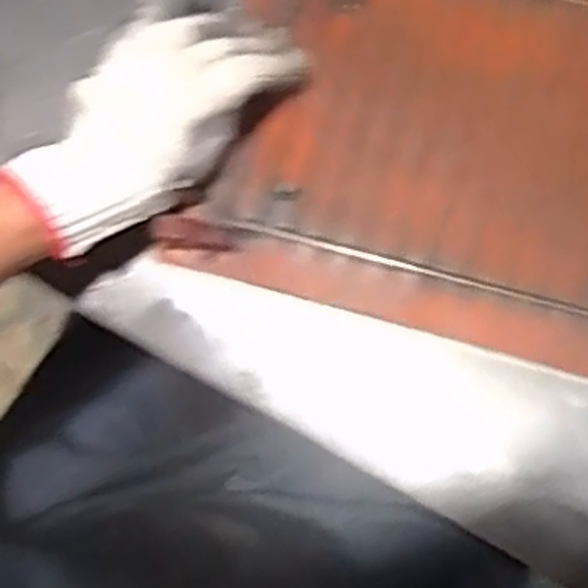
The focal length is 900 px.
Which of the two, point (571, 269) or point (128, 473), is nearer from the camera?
point (571, 269)

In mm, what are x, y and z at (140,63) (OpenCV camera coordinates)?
(-83, -126, 484)

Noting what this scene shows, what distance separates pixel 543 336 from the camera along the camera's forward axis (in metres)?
0.467

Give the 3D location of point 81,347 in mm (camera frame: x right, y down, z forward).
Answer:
(-150, 37, 658)

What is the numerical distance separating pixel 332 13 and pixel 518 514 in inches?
11.81

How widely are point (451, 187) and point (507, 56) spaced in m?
0.084

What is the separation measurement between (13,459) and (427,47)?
1.165 feet

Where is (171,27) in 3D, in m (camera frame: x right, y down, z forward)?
(-0.068, -0.150, 0.496)

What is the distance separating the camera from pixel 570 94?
1.590 feet

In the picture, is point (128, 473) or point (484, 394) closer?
point (484, 394)

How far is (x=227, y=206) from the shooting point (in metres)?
0.512

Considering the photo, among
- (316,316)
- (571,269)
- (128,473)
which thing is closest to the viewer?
(571,269)

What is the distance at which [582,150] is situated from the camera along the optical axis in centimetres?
47.8

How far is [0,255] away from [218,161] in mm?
129

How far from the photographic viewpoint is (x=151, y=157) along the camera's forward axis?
1.554 ft

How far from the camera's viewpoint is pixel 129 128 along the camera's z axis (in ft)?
1.567

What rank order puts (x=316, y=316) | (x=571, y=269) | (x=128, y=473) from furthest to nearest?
(x=128, y=473), (x=316, y=316), (x=571, y=269)

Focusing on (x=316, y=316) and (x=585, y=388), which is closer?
(x=585, y=388)

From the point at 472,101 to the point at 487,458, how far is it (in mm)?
197

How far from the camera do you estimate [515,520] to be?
1.580 ft

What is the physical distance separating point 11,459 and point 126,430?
0.072 metres

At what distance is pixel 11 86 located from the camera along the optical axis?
559mm

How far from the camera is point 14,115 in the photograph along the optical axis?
1.828ft
